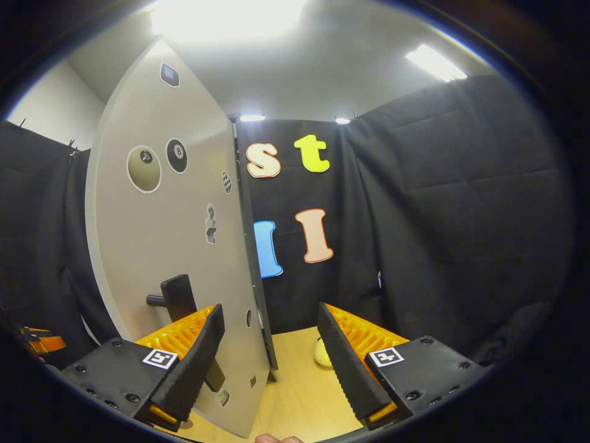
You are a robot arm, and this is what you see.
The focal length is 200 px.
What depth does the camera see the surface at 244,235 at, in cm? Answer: 42.7 centimeters.
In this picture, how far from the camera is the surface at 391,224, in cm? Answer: 95.0 centimeters.
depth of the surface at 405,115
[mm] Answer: 790 millimeters.
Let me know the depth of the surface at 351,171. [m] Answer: 1.121 meters.
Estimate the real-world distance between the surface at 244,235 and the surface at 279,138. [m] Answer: 0.853 meters.
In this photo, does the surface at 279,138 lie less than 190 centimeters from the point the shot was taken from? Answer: Yes.
